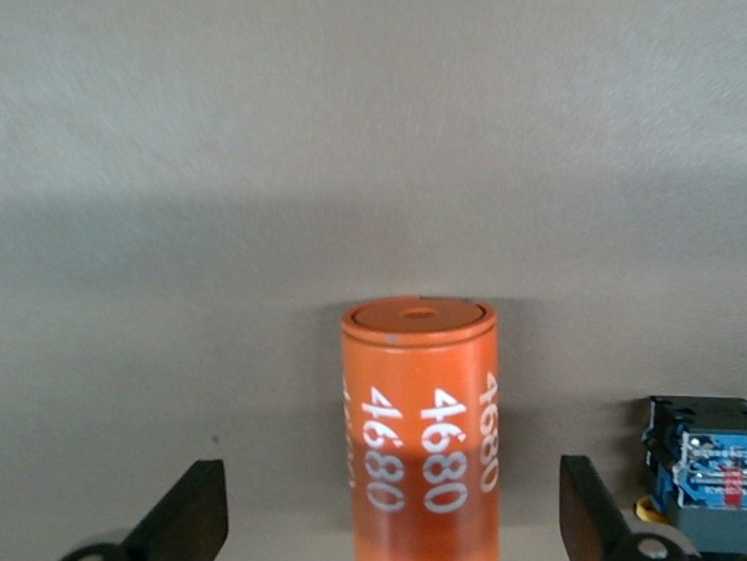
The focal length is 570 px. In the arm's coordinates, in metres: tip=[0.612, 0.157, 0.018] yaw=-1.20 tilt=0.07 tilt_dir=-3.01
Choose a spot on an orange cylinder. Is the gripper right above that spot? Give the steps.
Orange cylinder: at (420, 455)
Spot straight below the gripper: (396, 470)
Gap right in the image: about 0.007 m
Gap up in the image: about 0.010 m
Image right, in the arm's axes = (cos(yaw), sin(yaw)) = (cos(-1.20), sin(-1.20)) = (0.362, -0.932)
Image up, in the arm's axes = (-sin(yaw), cos(yaw)) = (0.932, 0.362)
Move = gap right * image right + gap up * image up = 0.007 * (0.362, -0.932) + 0.010 * (0.932, 0.362) = (0.012, -0.003) m
New position = tip + move = (0.612, 0.157) + (0.012, -0.003) = (0.624, 0.154) m
Length of the move = sqrt(0.012^2 + (-0.003)^2) = 0.012 m
Lined up (within 0.02 m)? 0.012 < 0.02, so yes
